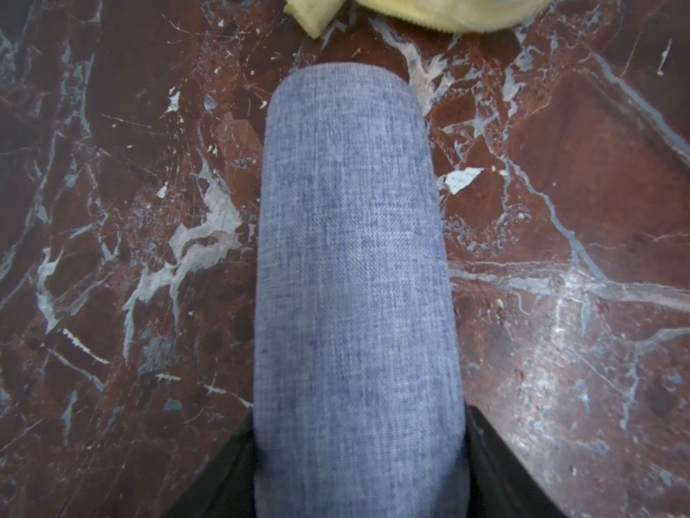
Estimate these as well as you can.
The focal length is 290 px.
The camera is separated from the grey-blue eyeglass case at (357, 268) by 8.1 centimetres.
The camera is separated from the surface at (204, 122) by 16.2 centimetres.
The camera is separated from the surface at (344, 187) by 8.8 centimetres.
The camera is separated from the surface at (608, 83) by 11.9 centimetres.
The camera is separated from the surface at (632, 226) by 10.7 centimetres.
